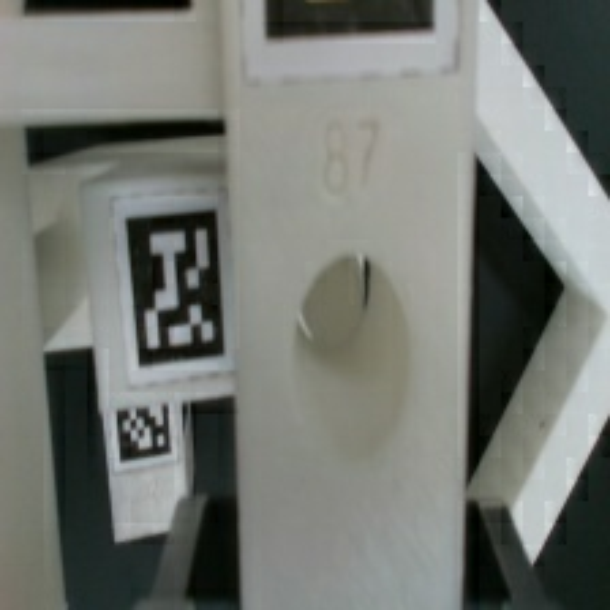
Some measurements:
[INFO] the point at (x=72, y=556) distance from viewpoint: 8.5 inches
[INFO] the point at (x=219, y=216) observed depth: 3.9 inches
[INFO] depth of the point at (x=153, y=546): 8.6 inches
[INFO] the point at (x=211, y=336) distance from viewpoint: 4.1 inches
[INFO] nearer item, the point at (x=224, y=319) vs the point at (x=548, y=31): the point at (x=224, y=319)
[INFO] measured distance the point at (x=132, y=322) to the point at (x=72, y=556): 6.1 inches
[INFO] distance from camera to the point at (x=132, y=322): 4.0 inches
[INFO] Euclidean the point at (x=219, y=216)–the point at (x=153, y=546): 6.1 inches
